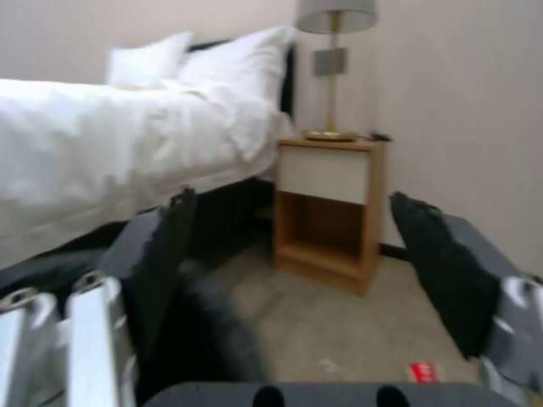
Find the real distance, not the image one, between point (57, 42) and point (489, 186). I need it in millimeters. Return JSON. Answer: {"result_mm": 2909}
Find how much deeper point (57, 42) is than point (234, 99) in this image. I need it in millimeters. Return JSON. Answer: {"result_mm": 1167}
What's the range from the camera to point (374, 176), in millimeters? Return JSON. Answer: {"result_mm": 1066}
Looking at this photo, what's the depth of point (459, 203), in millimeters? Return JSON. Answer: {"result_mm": 1204}
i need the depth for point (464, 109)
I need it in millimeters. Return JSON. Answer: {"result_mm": 1157}
